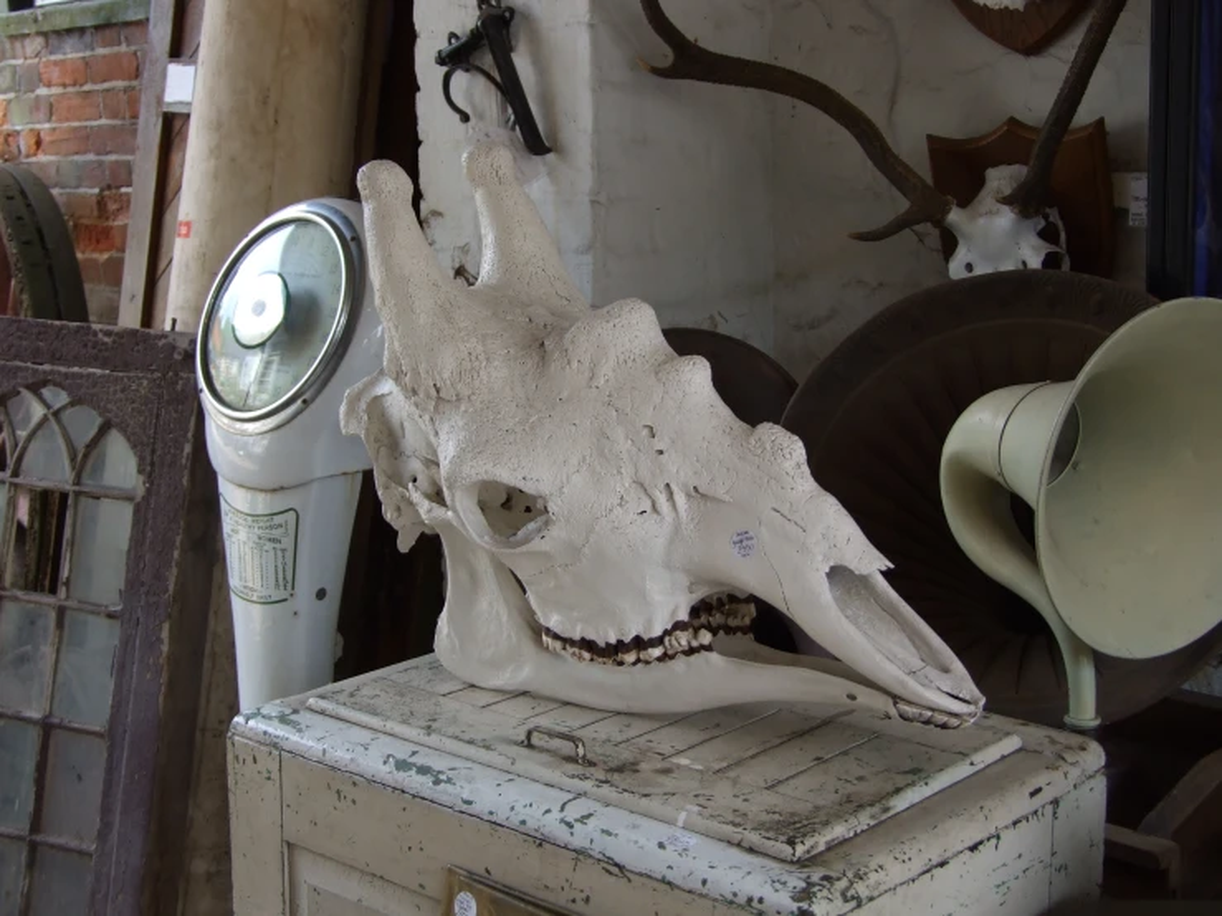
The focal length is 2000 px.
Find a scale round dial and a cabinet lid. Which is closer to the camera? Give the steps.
Scale round dial: pixel (278, 316), depth ~ 210.5 cm
Cabinet lid: pixel (685, 754), depth ~ 165.4 cm
Depths: 165.4 < 210.5
Answer: cabinet lid
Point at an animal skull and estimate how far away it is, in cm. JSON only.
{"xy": [611, 491], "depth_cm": 166.0}
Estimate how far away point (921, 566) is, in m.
2.035
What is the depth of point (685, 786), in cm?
158.4
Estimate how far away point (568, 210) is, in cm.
233.6
